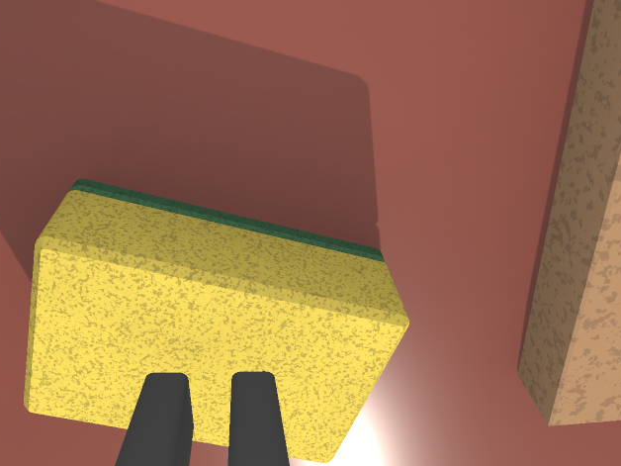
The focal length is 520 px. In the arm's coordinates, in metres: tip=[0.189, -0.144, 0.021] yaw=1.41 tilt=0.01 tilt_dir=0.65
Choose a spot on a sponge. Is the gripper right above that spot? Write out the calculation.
Sponge: at (204, 315)
Going straight down, the gripper lands at: (217, 331)
Offset right in the picture ≈ -0.003 m
Offset up in the picture ≈ 0.005 m
Picture right, in the arm's axes = (cos(yaw), sin(yaw)) = (cos(1.41), sin(1.41)) = (0.160, 0.987)
Picture up, in the arm's axes = (-sin(yaw), cos(yaw)) = (-0.987, 0.160)
Move = offset right × picture right + offset up × picture up = -0.003 × (0.160, 0.987) + 0.005 × (-0.987, 0.160) = (-0.005, -0.002) m
Target = tip + move = (0.189, -0.144) + (-0.005, -0.002) = (0.184, -0.146) m
Distance to move = √((-0.005)² + (-0.002)²) = 0.005 m
Lined up (within 0.02 m)? 0.005 < 0.02, so yes
